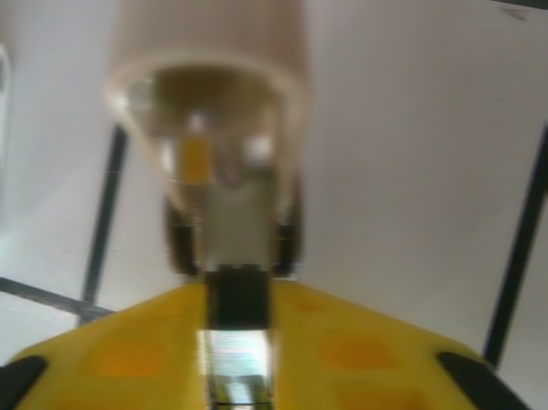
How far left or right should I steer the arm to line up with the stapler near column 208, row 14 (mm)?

Left by 4 millimetres

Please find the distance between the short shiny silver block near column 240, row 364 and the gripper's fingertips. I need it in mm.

12 millimetres

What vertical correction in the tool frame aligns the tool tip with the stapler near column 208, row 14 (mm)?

Up by 61 millimetres

